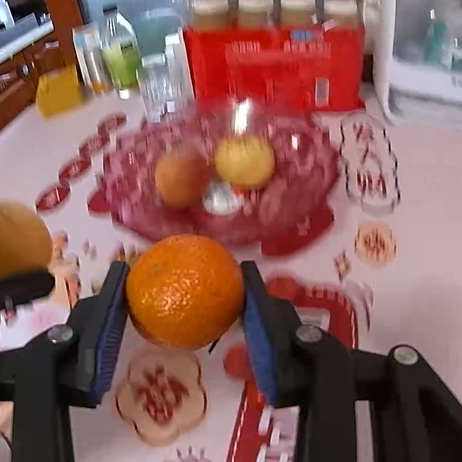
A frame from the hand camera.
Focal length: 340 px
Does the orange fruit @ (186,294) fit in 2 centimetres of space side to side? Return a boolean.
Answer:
False
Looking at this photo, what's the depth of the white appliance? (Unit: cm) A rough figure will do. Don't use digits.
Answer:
Thirty-five centimetres.
